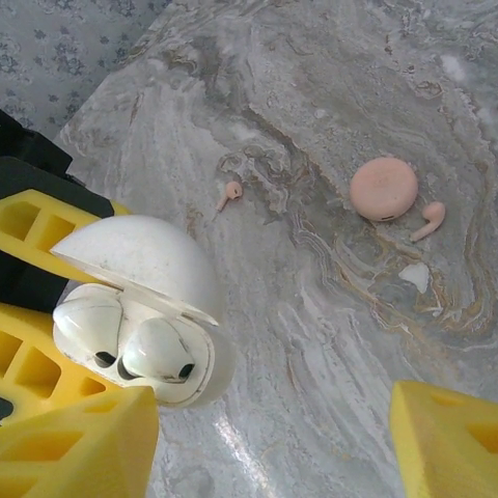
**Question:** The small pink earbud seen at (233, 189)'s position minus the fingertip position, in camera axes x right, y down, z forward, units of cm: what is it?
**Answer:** [-3.3, -9.0, 27.8]

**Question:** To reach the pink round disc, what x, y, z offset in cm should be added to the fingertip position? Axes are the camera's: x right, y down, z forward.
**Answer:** [8.2, -8.1, 19.8]

